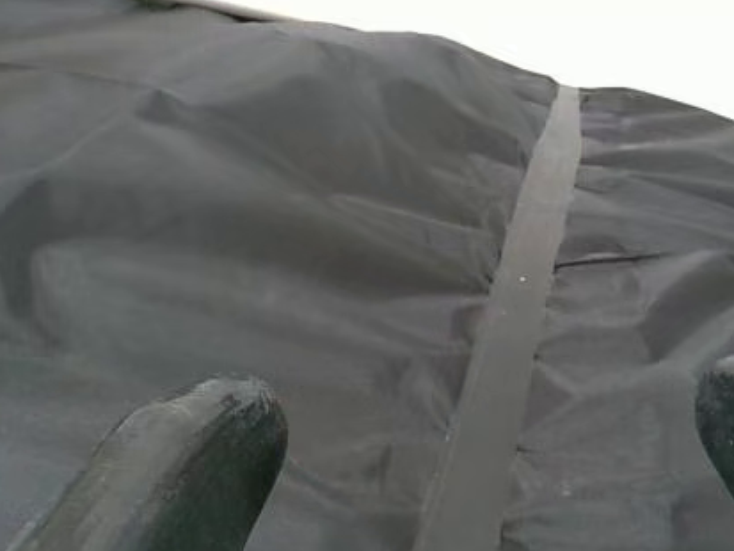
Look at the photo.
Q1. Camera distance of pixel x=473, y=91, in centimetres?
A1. Close to 40 cm.

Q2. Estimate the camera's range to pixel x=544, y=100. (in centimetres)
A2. Roughly 45 cm from the viewpoint.

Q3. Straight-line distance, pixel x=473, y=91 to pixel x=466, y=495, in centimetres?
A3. Just about 29 cm.

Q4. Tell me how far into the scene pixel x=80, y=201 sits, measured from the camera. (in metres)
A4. Roughly 0.22 m from the viewpoint.

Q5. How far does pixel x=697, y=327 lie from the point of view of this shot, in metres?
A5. I'd say 0.22 m.

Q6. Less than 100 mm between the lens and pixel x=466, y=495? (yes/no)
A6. no

